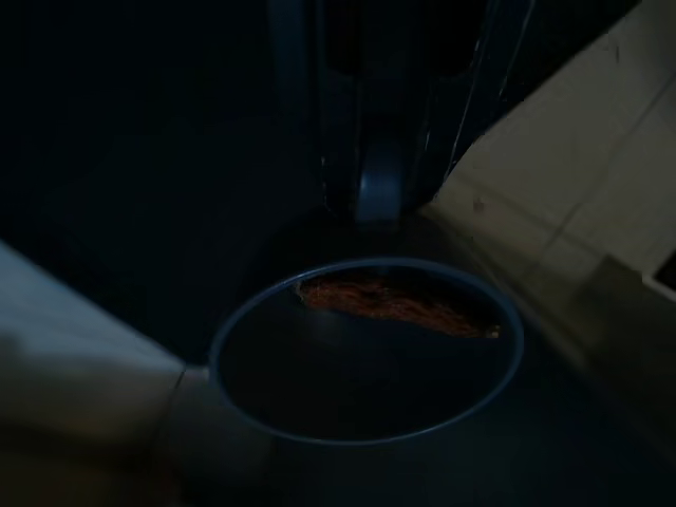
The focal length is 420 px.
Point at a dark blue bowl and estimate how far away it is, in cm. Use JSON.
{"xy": [313, 375], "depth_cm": 16.4}
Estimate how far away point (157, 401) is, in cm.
90.3
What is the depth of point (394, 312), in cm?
13.0
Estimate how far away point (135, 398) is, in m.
0.895
